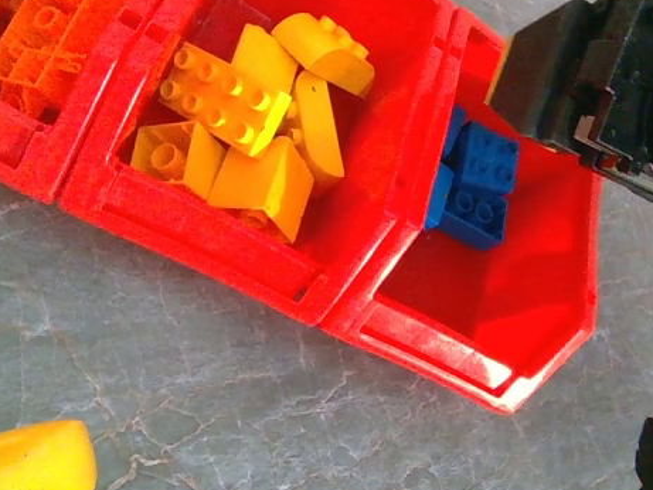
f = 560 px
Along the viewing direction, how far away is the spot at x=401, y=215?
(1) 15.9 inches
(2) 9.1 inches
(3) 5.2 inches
(2)
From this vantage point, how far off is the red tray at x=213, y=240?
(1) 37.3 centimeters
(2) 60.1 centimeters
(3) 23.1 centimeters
(3)
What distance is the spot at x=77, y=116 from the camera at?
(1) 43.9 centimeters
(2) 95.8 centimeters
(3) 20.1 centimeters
(3)
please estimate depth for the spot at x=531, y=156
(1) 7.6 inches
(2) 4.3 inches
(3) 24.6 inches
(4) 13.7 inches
(4)
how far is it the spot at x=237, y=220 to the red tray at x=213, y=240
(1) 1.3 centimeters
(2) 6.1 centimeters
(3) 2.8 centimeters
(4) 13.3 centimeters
(1)
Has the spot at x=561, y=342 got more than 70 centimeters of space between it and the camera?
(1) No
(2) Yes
(1)
